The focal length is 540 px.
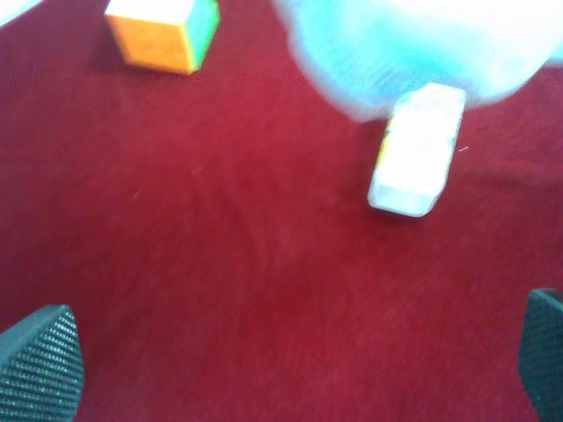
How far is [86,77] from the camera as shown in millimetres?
437

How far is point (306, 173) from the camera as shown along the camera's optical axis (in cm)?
39.6

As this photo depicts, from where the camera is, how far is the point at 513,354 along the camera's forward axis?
33.8 cm

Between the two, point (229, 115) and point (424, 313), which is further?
point (229, 115)

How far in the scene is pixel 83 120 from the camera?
0.420m

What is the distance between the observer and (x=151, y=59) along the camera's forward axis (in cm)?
43.6

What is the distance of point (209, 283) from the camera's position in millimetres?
361

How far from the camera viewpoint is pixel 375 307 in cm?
35.2

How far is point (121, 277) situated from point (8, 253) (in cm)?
8.2

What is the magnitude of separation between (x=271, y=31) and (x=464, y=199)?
213 millimetres

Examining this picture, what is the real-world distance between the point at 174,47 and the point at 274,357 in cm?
24.7

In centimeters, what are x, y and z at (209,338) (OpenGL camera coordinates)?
(-4.8, -8.1, -34.6)

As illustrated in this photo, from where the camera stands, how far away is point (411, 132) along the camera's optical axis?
1.185 ft

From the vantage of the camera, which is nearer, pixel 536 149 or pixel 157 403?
pixel 157 403

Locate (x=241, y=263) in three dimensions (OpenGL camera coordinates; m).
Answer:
(-0.029, -0.035, -0.367)

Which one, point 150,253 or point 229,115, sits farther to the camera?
point 229,115

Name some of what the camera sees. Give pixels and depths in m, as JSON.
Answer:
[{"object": "cube", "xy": [163, 31], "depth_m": 0.407}, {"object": "white box", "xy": [413, 154], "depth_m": 0.354}]

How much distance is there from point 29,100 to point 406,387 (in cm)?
35.3
